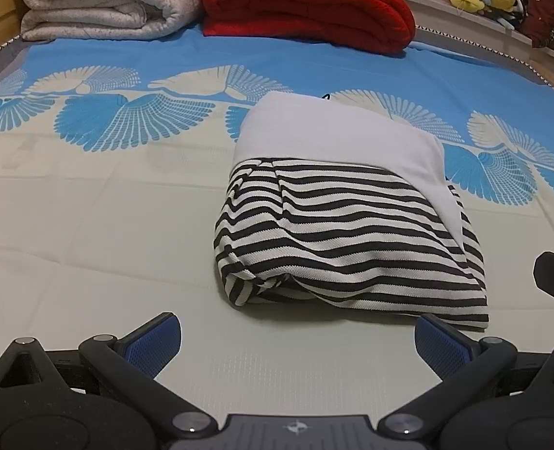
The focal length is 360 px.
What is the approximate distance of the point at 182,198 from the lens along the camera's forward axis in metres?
0.41

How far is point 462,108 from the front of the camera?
0.72 metres

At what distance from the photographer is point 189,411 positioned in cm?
6.3

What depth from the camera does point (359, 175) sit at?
351 mm

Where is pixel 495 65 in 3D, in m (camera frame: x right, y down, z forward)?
(0.820, -0.617, 1.097)

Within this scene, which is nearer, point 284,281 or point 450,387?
point 450,387

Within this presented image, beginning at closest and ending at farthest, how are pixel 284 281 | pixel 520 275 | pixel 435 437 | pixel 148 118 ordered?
pixel 435 437
pixel 284 281
pixel 520 275
pixel 148 118

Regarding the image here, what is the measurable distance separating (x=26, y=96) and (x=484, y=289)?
833 mm

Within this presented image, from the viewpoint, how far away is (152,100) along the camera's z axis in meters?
0.56

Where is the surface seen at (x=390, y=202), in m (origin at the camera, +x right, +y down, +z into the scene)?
(0.109, -0.022, 0.334)

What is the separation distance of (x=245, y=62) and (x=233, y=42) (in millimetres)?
148

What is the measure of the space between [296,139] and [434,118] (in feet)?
1.39

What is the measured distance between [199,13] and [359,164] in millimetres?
790

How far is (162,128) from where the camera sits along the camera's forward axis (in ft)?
1.67

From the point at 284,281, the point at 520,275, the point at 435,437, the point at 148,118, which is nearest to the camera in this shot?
the point at 435,437

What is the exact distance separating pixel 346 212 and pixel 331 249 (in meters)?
0.04

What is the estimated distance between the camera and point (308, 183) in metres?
0.33

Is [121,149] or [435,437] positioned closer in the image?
[435,437]

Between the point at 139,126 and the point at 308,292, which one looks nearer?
the point at 308,292

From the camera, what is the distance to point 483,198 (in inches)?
19.05

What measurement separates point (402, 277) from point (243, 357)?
6.00 inches

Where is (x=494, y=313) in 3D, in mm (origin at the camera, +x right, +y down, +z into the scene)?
(235, 97, 334)

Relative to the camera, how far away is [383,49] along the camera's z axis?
2.949 feet
